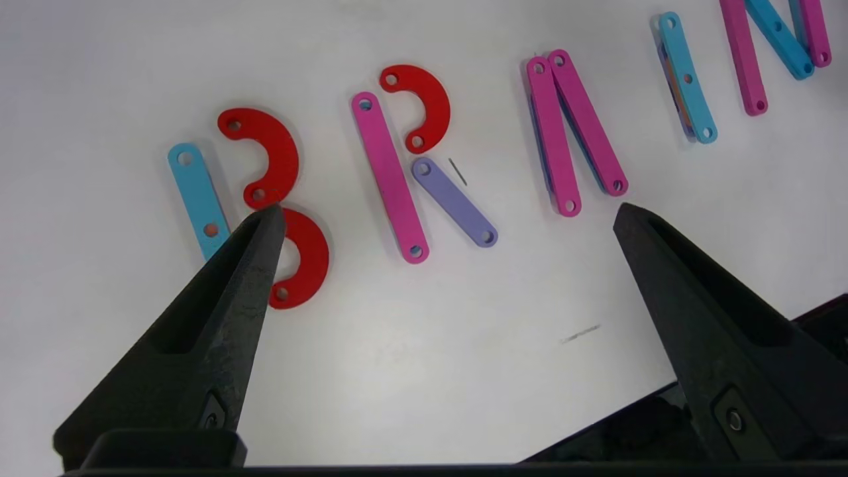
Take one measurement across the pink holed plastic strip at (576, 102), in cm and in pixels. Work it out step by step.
Real size: about 13.0 cm
Opposite edges: (553, 51), (619, 195)
Size in pixels = sqrt((619 - 553)^2 + (195 - 51)^2) = 158 px
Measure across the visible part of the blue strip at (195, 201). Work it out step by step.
Real size: about 2.1 cm
Opposite edges: (185, 205), (215, 194)
Size in pixels = sqrt((215 - 185)^2 + (205 - 194)^2) = 32 px
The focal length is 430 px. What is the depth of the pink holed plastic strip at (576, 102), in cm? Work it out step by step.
Distance from the camera = focal length * real size / size in pixels = 430 * 13.0 / 158 = 35.4 cm
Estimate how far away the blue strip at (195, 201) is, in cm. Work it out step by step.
Distance from the camera = focal length * real size / size in pixels = 430 * 2.1 / 32 = 28.2 cm
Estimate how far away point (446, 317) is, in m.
0.329
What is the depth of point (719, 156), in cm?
38.9
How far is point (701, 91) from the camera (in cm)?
37.5
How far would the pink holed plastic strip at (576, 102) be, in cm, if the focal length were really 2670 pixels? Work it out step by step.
Distance from the camera = focal length * real size / size in pixels = 2670 * 13.0 / 158 = 219.7 cm
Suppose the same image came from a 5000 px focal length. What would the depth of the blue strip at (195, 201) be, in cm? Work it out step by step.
Distance from the camera = focal length * real size / size in pixels = 5000 * 2.1 / 32 = 328.1 cm
